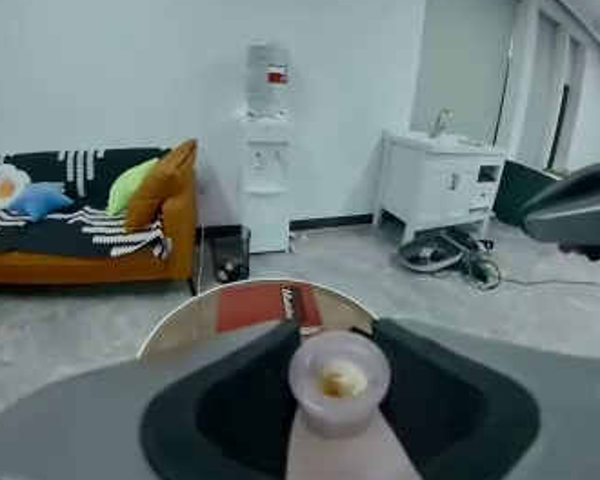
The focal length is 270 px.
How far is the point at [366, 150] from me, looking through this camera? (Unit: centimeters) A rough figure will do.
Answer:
Close to 202 centimeters.
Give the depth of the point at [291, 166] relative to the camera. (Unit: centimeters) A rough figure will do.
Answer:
Its depth is about 191 centimeters.
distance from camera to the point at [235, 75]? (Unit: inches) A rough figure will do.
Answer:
Looks like 60 inches.
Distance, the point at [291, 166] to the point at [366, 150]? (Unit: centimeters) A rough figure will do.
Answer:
About 62 centimeters apart.
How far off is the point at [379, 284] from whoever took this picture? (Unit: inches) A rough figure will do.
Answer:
Roughly 63 inches.
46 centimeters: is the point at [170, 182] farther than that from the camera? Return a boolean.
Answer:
true
